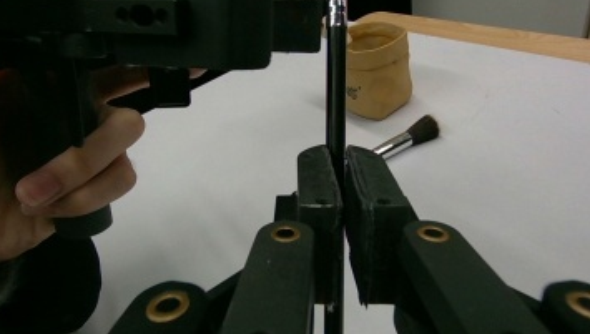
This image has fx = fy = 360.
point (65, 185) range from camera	17.1 centimetres.
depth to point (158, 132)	47.2 centimetres.
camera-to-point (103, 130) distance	17.6 centimetres.
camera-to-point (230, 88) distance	52.1 centimetres.
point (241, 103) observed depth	47.4 centimetres.
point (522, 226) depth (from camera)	23.3 centimetres.
